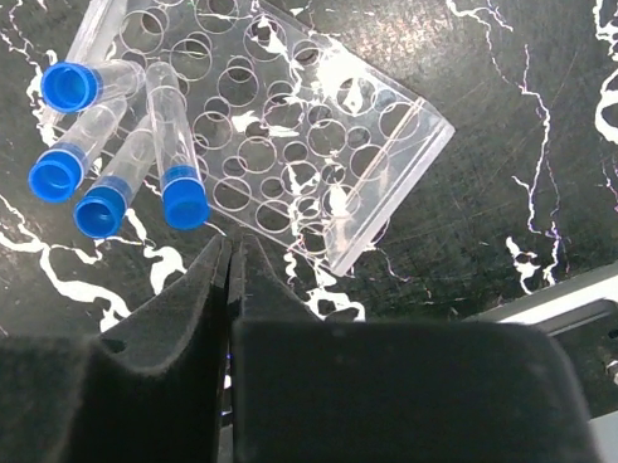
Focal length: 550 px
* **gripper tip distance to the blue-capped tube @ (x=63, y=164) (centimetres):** 5.1
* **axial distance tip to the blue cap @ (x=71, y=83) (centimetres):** 2.8
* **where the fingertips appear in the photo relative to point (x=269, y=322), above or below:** above
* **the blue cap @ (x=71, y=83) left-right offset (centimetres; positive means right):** -4.0
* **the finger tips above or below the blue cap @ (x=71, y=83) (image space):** below
